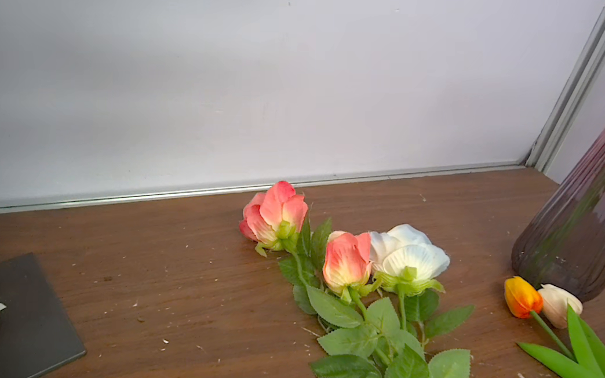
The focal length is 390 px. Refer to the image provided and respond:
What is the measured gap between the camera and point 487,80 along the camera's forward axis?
66.1 centimetres

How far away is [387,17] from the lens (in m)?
0.550

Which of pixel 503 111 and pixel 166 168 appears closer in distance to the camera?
pixel 166 168

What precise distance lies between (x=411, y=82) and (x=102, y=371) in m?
0.528

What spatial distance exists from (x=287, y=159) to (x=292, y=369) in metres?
0.327

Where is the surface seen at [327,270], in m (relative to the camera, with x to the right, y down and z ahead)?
(0.025, 0.077, 0.372)

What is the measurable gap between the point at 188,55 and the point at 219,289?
257 millimetres

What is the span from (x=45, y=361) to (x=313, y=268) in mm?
238

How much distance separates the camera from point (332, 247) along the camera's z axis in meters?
0.373

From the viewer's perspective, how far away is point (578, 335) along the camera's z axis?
352mm

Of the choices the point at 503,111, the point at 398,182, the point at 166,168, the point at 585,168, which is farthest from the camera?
the point at 503,111

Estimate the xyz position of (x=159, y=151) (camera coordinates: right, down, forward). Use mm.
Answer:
(-180, -39, 515)

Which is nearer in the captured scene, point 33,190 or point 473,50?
point 33,190

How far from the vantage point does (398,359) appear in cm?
30.8

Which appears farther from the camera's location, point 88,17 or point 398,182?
point 398,182

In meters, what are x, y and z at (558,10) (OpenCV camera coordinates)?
(0.400, -0.253, 0.648)

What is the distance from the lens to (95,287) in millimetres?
365

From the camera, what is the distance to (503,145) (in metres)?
0.746

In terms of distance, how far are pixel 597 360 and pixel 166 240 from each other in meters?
0.450

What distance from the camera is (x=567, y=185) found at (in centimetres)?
42.4

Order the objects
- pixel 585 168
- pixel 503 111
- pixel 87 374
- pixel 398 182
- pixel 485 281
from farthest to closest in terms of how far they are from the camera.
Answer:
pixel 503 111
pixel 398 182
pixel 485 281
pixel 585 168
pixel 87 374

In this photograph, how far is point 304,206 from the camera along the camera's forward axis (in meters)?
0.430

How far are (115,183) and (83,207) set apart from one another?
0.055 m
